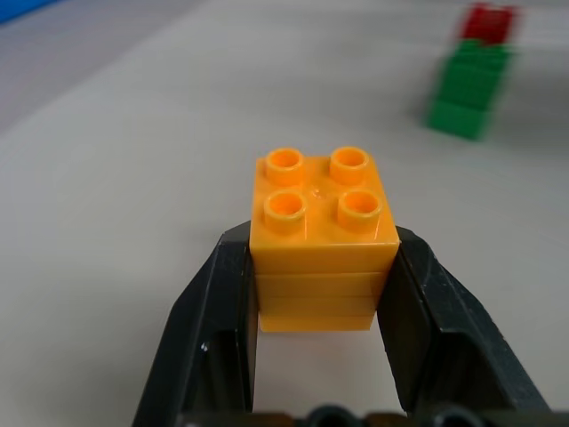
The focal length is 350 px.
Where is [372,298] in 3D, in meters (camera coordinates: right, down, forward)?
(0.022, 0.020, 0.084)

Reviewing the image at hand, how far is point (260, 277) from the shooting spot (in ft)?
0.256

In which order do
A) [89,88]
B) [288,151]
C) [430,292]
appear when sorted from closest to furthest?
[430,292], [288,151], [89,88]

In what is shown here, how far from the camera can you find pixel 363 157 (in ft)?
0.281

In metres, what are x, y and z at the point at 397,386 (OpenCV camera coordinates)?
(0.024, 0.036, 0.073)

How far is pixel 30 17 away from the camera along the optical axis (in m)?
0.346

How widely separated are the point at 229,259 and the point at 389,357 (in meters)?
0.042

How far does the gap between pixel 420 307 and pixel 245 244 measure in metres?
0.036

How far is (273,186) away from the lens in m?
0.085

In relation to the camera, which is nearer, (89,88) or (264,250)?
(264,250)

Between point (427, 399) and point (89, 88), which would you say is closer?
point (427, 399)

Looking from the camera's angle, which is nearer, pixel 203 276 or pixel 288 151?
pixel 203 276

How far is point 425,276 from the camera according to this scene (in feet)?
0.220

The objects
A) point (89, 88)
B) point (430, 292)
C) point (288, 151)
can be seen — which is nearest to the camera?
point (430, 292)

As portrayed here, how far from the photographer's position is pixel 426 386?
0.218 feet

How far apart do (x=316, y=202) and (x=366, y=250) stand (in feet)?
0.052

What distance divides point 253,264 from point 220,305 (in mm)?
15

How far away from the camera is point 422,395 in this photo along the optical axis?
0.067 meters

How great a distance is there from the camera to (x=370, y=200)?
0.249ft

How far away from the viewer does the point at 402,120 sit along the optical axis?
19.9 cm

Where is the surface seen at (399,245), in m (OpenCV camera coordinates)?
(0.025, 0.007, 0.075)

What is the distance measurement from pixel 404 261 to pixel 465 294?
0.012 metres
